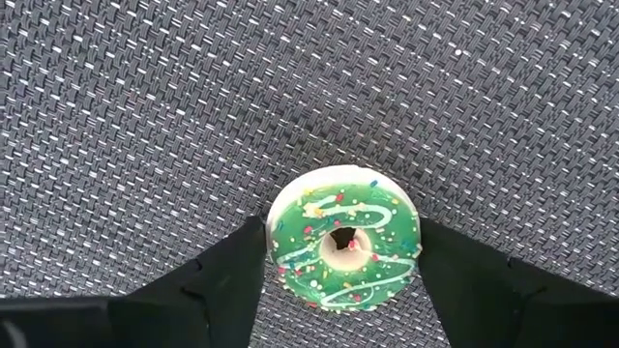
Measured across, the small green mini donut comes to 4.3 cm.
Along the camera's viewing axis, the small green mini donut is 8.7 cm out.
